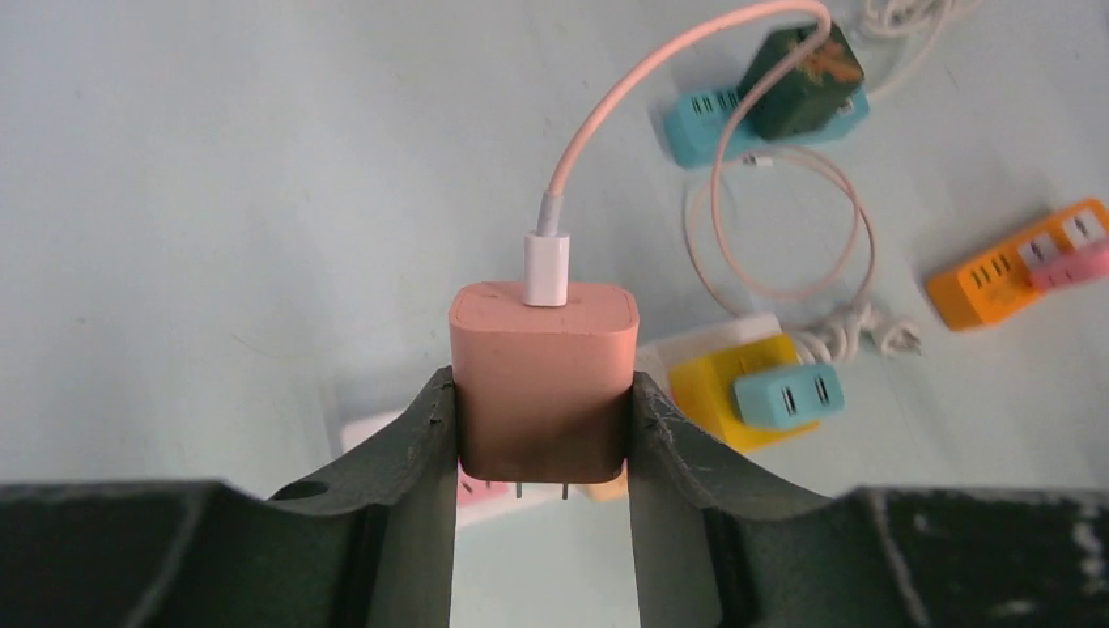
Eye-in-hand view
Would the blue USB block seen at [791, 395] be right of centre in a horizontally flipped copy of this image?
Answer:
No
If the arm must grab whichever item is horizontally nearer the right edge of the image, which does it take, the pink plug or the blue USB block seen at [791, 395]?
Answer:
The pink plug
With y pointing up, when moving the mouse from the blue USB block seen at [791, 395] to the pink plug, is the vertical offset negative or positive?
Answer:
Positive
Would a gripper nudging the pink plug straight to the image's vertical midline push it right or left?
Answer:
Left
